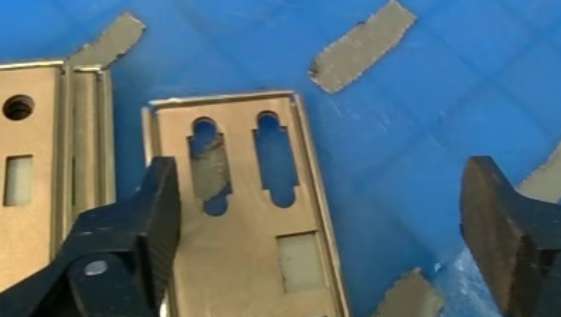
Find the distance between the spot at (242, 95) and the camera.
(A) 286 millimeters (B) 202 millimeters (C) 406 millimeters (D) 576 millimeters
B

Of the spot at (473, 118) and the spot at (323, 290), which one is farther from the camera?
(A) the spot at (473, 118) (B) the spot at (323, 290)
A

Which one is farther, camera-wise: the spot at (367, 71) or the spot at (512, 193)?
(A) the spot at (512, 193) (B) the spot at (367, 71)
B

depth of the spot at (449, 68)
(A) 223 millimeters (B) 140 millimeters
A

Depth reading at the spot at (282, 204)?
(A) 134 millimeters (B) 65 millimeters (C) 191 millimeters (D) 93 millimeters
C

